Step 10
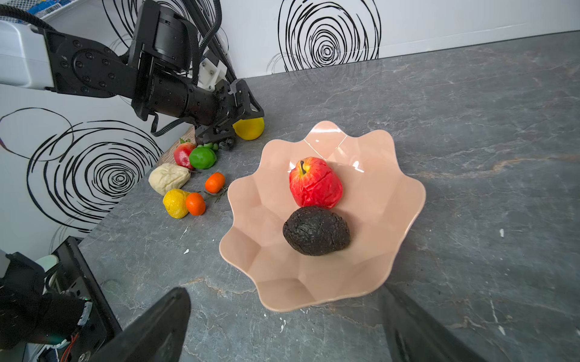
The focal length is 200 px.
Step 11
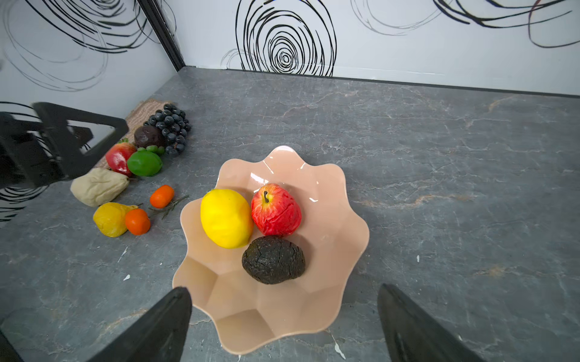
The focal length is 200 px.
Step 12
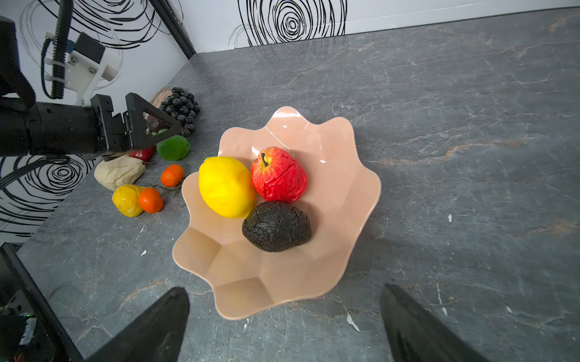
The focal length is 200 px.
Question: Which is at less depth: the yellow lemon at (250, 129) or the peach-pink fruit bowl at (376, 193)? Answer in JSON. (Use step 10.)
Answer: {"value": "peach-pink fruit bowl"}

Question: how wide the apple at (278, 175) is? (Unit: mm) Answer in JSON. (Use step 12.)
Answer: {"value_mm": 73}

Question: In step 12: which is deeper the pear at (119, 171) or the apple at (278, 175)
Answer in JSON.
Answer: {"value": "pear"}

